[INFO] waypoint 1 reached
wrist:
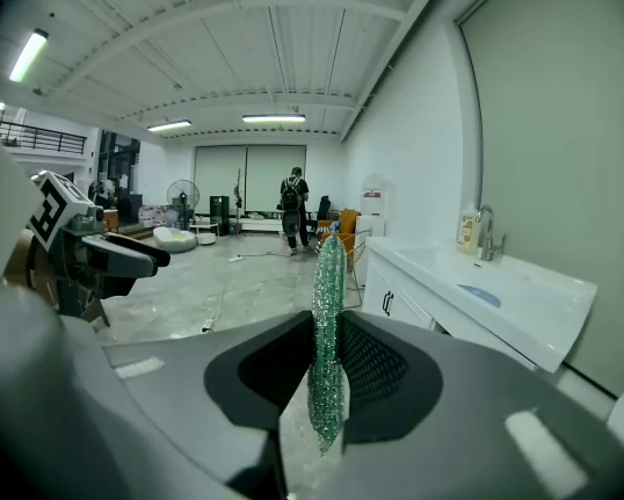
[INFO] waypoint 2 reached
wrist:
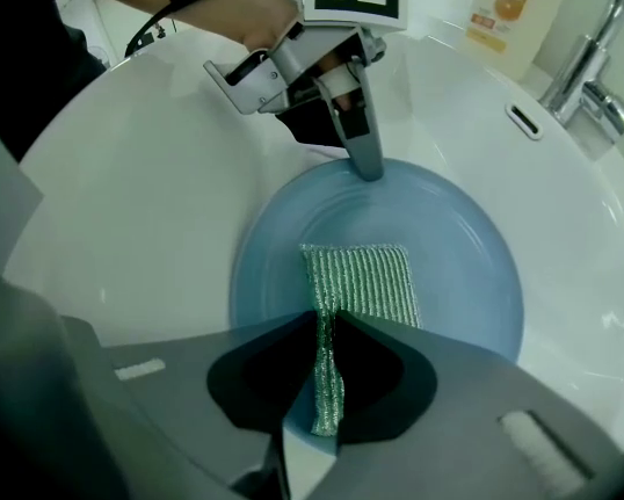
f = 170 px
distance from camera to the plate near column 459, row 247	0.14 m
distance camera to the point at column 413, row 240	0.15 m
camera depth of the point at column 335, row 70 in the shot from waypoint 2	0.08 m
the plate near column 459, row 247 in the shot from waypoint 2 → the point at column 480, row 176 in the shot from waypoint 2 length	0.10 m
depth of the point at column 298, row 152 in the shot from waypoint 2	0.19 m
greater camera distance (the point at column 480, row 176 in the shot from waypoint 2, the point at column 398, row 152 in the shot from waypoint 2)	the point at column 398, row 152 in the shot from waypoint 2
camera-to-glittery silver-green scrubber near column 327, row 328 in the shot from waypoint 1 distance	0.10 m
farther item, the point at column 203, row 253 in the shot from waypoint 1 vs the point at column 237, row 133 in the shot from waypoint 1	the point at column 237, row 133 in the shot from waypoint 1
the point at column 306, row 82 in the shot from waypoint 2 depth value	0.11 m
